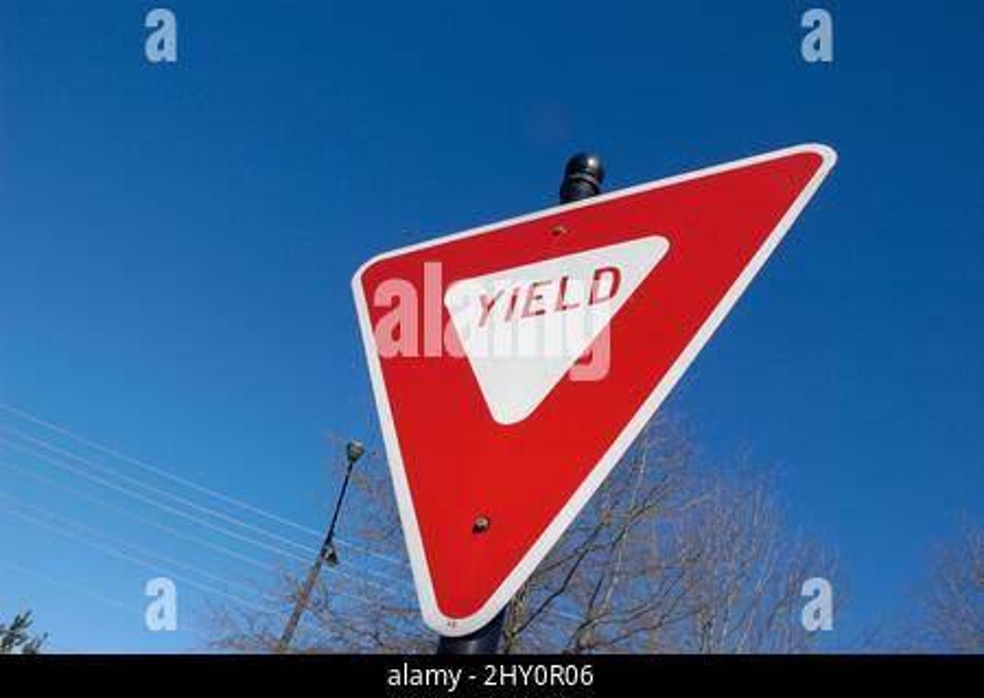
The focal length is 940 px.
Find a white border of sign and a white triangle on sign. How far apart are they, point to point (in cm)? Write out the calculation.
White border of sign: at (624, 434), depth ≈ 109.8 cm
White triangle on sign: at (543, 318), depth ≈ 119.8 cm
Gap across the image ≈ 16.5 cm
Depth gap = 119.8 − 109.8 = 10.0 cm
Distance = √(gap across the image² + depth gap²) = √(16.5² + 10.0²) = 19.3 cm
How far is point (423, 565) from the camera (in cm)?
109.1
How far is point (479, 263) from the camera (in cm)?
134.7
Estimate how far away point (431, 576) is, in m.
1.077
